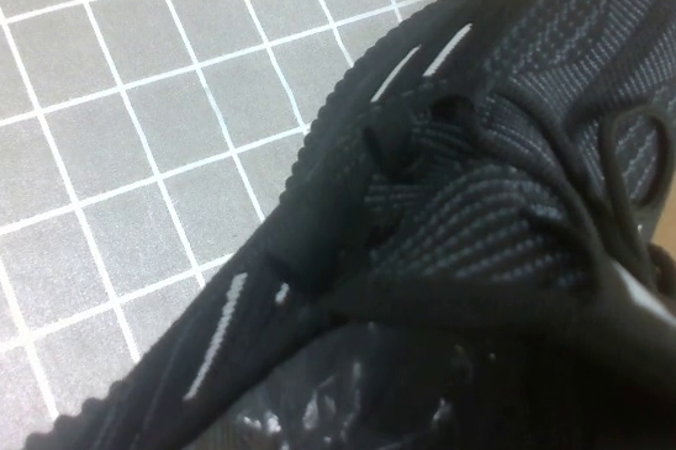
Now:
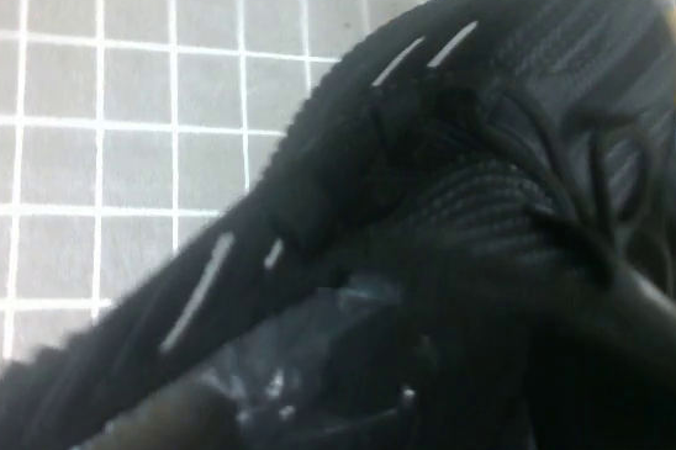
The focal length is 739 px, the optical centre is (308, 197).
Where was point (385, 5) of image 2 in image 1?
out of view
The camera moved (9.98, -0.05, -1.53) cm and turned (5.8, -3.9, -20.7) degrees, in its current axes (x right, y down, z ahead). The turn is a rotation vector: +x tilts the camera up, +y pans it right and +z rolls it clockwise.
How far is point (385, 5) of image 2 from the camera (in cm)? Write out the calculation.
In image 1: out of view, so can't triangulate
Depth ≈ 46.7 cm
